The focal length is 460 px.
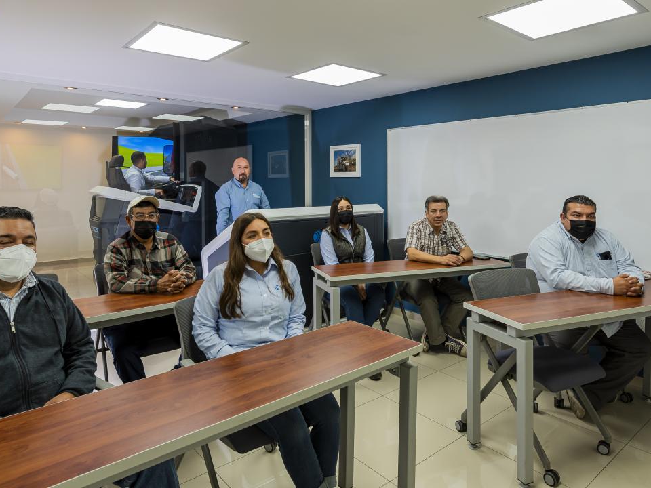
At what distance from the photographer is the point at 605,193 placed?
151 inches

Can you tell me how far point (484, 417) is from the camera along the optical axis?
307 centimetres

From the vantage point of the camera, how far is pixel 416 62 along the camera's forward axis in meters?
3.91

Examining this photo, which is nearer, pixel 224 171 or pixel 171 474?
pixel 171 474

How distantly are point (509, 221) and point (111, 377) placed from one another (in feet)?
12.4

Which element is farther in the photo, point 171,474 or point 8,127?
point 8,127

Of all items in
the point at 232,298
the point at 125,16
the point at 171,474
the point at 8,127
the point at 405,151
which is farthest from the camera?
the point at 405,151

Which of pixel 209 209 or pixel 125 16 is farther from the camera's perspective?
pixel 209 209

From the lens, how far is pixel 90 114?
4424mm

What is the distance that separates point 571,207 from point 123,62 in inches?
138

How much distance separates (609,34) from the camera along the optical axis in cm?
327

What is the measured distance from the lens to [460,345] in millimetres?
4231

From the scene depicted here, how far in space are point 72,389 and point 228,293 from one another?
0.76 m

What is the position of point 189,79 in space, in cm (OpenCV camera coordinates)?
(-128, -154, 426)

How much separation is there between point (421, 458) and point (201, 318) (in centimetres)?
145

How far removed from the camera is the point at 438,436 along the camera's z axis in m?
2.81

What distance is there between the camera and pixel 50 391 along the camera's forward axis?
159 centimetres

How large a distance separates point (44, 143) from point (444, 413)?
162 inches

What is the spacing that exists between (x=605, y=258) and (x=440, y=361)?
4.99ft

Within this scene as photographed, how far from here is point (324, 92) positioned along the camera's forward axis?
5.04 meters

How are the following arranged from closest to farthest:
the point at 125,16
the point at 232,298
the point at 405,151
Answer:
1. the point at 232,298
2. the point at 125,16
3. the point at 405,151

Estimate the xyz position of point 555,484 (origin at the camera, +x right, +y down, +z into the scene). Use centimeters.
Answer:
(113, 119, 235)

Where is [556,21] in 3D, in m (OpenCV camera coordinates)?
(1.45, -1.41, 3.01)
